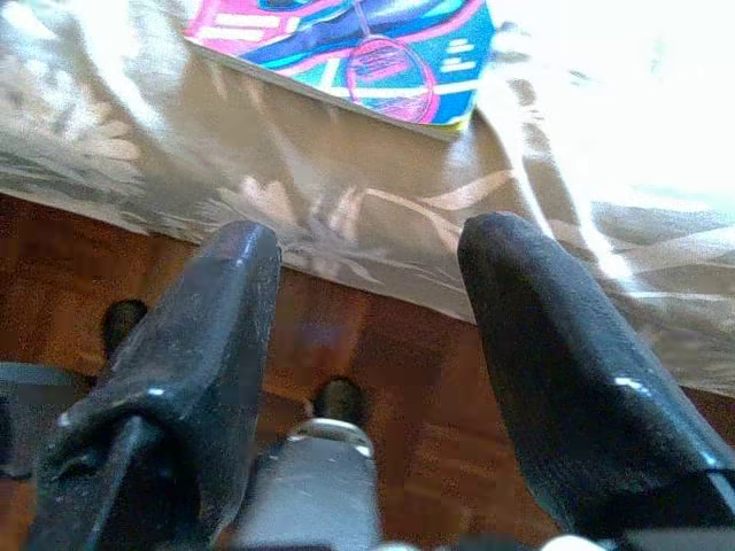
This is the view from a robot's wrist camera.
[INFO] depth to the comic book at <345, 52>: 0.239 meters
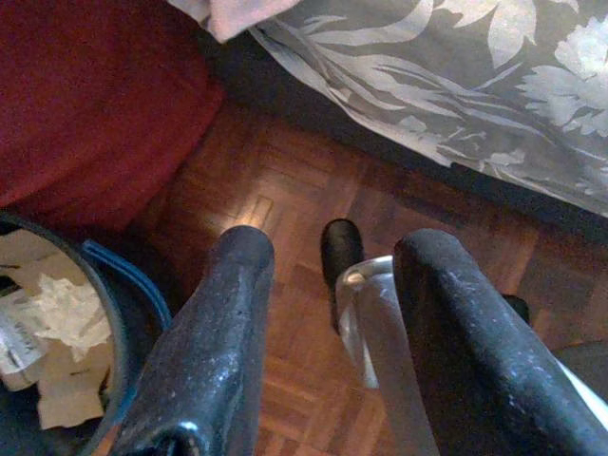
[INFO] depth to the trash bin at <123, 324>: 0.380 meters
